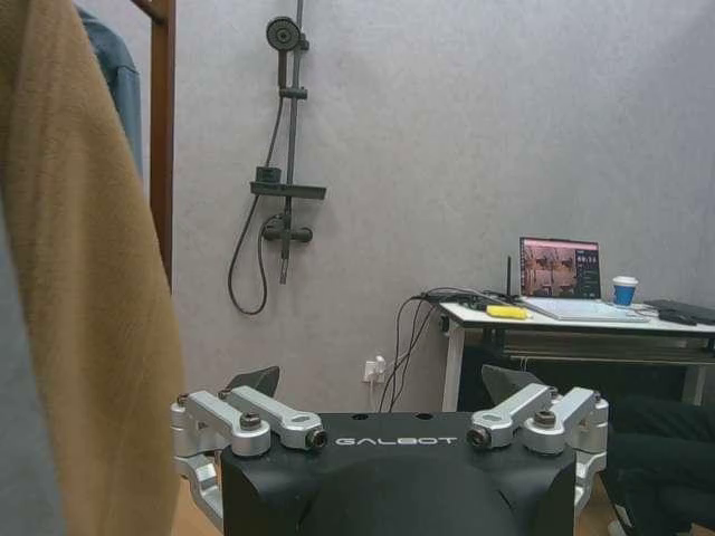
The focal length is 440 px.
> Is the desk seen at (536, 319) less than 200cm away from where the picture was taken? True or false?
True
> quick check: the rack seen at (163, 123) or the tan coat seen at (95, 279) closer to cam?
The tan coat
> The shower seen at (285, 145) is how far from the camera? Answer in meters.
1.704m
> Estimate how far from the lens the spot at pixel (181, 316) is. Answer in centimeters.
173.4cm
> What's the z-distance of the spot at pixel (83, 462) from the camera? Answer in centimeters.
34.2cm
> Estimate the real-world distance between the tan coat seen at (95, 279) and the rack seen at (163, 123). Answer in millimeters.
688mm
